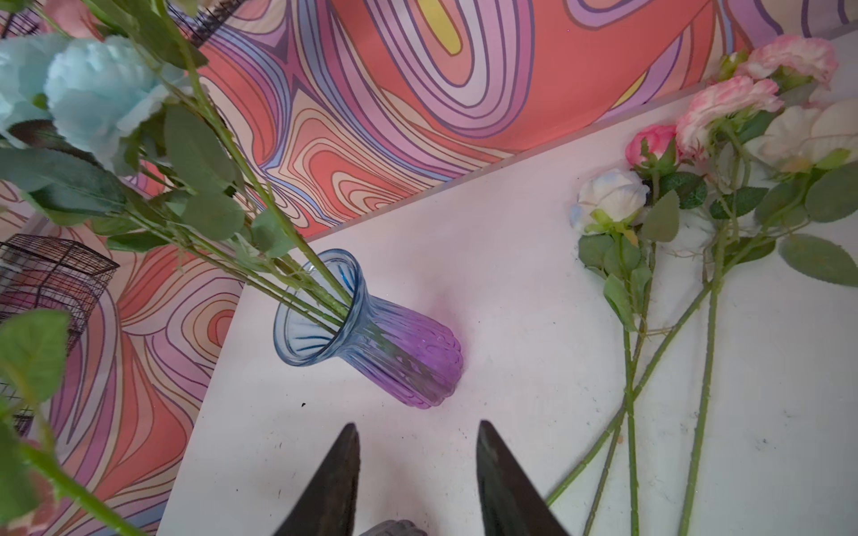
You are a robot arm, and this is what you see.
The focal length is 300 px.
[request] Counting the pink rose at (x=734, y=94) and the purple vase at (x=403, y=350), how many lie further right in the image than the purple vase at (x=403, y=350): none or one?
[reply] one
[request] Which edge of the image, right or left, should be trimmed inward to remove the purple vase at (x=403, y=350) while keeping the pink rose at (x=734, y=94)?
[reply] left
